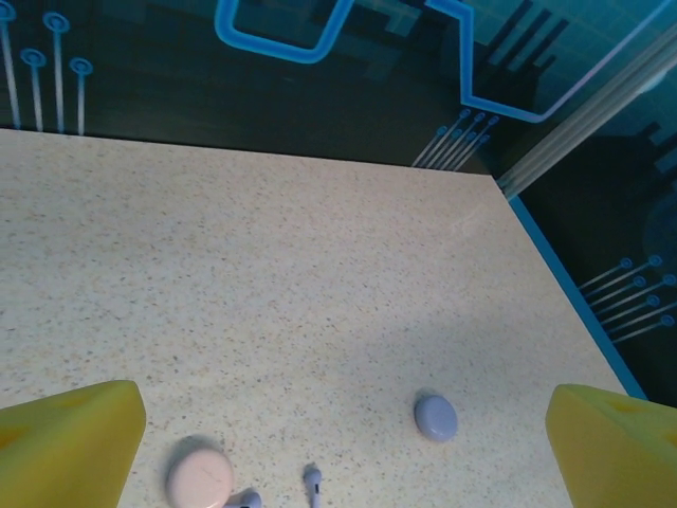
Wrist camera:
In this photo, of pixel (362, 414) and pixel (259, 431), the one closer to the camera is pixel (259, 431).
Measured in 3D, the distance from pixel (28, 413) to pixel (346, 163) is 60.1 cm.
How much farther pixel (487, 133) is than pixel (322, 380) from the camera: 29.2 cm.
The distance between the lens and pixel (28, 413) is 7.2 cm.
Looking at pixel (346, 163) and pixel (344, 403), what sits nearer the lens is pixel (344, 403).
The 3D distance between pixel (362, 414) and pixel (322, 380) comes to 5.5 cm.
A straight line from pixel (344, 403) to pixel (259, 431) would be 9.3 cm long.
